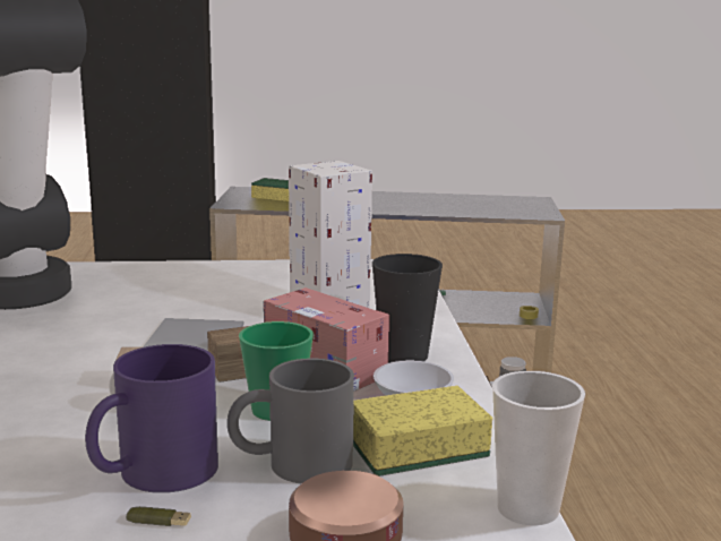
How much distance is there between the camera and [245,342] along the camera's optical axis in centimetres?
85.4

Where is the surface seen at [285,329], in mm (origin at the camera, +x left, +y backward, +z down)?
(73, -905, 58)

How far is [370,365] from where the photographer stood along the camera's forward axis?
3.118ft

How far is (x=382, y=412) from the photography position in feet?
2.643

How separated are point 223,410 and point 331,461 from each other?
17.2 centimetres

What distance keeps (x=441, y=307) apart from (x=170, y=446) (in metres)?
0.527

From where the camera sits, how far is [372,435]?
0.774 meters

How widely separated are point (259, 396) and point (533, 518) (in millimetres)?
240

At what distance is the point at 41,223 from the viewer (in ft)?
3.812

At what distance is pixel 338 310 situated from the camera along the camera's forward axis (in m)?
0.963

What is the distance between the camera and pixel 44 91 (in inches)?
42.87

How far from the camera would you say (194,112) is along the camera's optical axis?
2.579 metres

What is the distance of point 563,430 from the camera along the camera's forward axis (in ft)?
2.229

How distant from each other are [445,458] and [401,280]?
23.1cm

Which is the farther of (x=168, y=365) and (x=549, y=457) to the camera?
(x=168, y=365)

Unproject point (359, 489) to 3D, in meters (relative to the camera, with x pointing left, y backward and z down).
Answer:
(0.001, -0.692, 0.165)

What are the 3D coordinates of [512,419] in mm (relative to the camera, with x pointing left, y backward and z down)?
(-113, -682, 111)

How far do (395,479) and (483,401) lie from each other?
0.181m

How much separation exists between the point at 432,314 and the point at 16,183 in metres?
0.528
